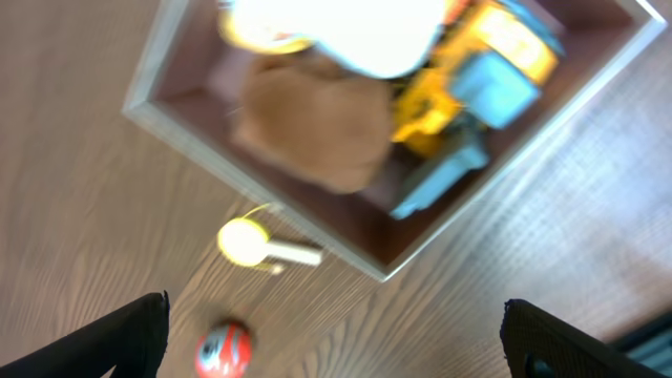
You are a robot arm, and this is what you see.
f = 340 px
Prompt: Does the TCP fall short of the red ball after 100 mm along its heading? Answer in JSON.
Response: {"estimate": true}

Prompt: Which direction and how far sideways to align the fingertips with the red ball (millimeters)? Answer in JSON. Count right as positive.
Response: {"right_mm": -119}

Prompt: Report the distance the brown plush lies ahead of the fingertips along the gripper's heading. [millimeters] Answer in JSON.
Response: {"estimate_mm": 121}

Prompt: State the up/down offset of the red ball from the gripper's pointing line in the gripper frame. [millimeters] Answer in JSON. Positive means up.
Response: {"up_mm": -233}

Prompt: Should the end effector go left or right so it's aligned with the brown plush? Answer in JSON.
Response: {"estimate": "left"}

